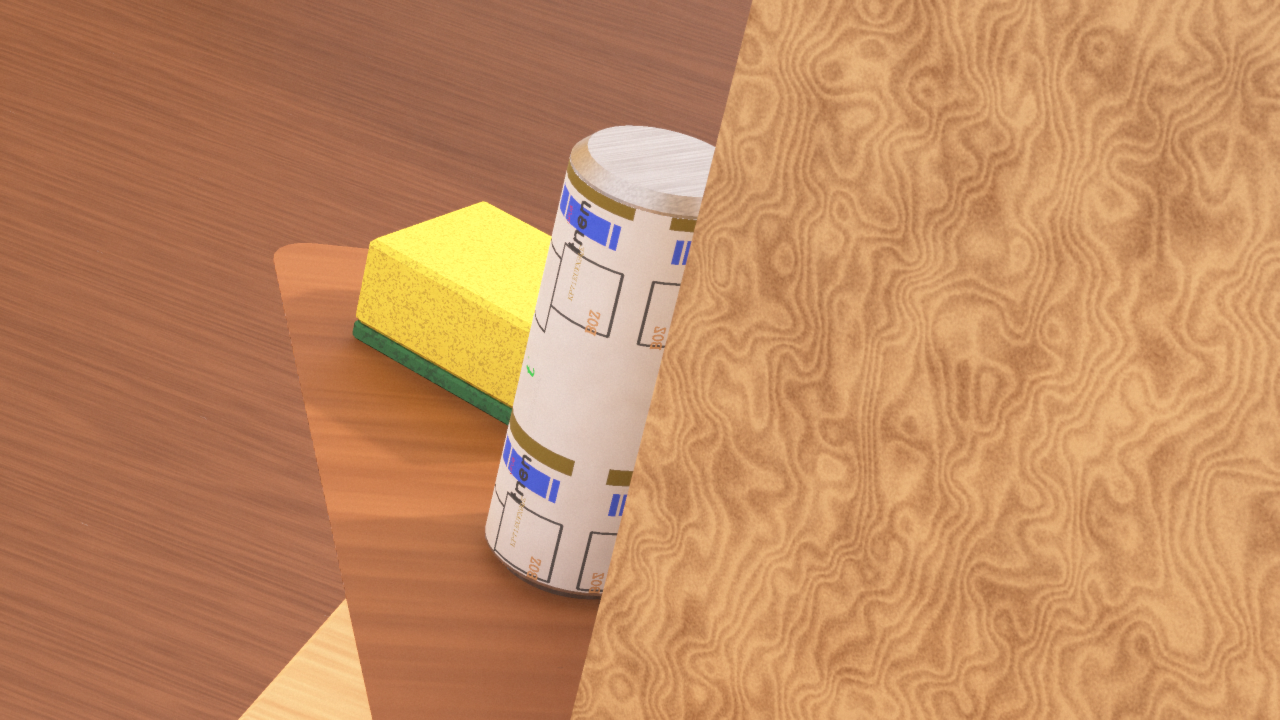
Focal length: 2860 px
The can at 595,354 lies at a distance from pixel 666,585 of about 125 millimetres.
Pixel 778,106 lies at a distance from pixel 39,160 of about 2159 millimetres.
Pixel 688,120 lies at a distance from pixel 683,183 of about 2368 millimetres.
